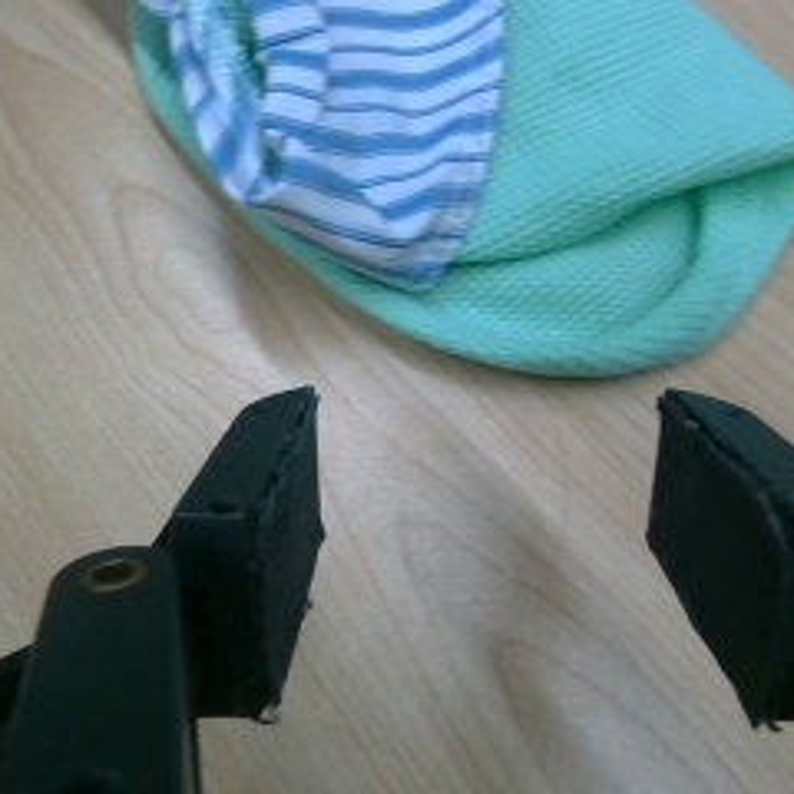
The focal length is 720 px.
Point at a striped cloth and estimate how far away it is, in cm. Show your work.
Location: (342, 90)
Edge pixels: (200, 145), (491, 145)
Apparent size = 491 - 200 = 291 px
Real size ≈ 6.0 cm
Distance from the camera = focal length × real size / apparent size = 720 × 6.0 / 291 = 14.8 cm
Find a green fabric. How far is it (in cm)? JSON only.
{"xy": [663, 160], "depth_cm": 15.5}
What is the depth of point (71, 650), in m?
0.06
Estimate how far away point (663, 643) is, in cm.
13.4
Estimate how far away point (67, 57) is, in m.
0.17
